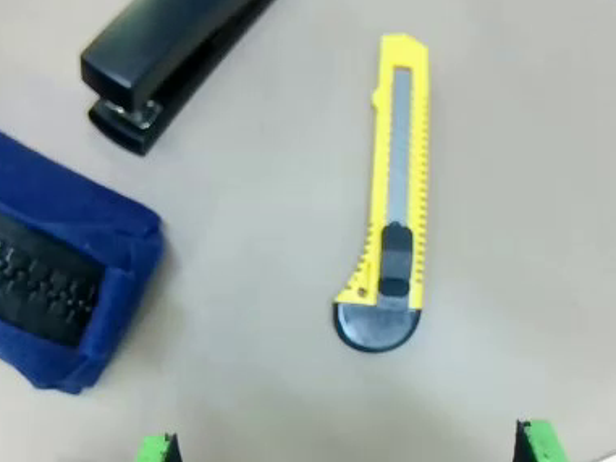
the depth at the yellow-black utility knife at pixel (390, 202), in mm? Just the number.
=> 250
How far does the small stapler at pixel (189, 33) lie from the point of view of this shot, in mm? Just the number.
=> 221
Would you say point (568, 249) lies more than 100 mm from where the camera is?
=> Yes.
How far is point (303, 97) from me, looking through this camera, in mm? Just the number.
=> 265
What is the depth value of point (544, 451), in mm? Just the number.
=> 113
